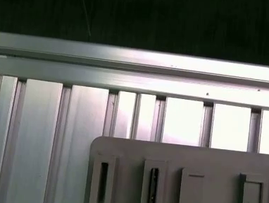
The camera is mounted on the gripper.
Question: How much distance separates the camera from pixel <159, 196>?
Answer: 0.190 m.

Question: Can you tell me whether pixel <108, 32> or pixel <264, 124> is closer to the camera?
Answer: Pixel <264, 124>.

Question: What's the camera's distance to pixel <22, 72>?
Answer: 0.240 m.

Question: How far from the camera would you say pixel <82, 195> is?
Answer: 0.219 m.

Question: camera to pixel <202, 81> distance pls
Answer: 0.238 m.

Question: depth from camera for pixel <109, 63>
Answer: 0.239 m.

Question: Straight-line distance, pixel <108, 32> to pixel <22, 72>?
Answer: 0.912 m.

